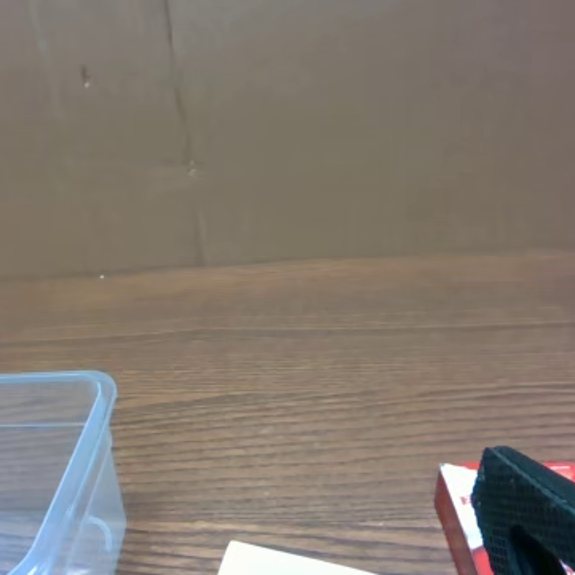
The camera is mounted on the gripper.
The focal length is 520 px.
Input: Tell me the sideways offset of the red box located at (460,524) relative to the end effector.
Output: 11.9 centimetres right
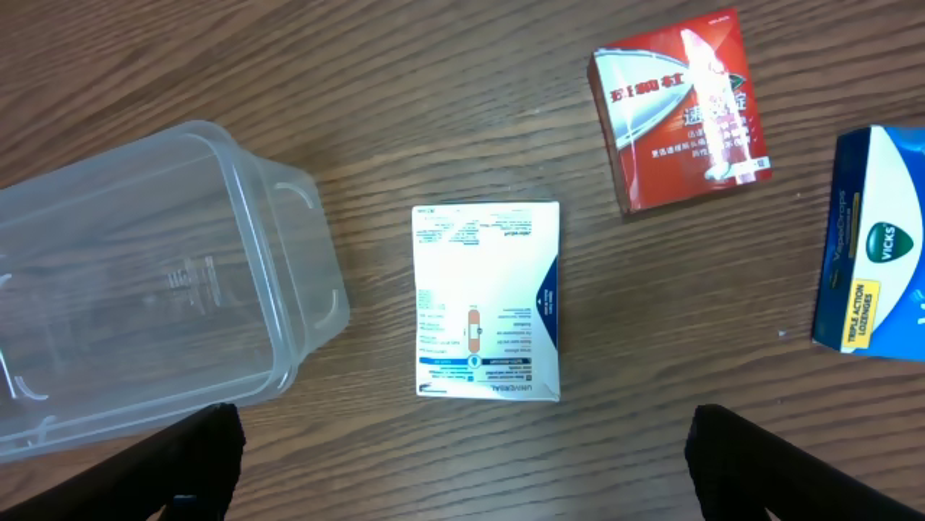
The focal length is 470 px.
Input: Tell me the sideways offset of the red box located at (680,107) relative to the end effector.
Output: 11.1 centimetres right
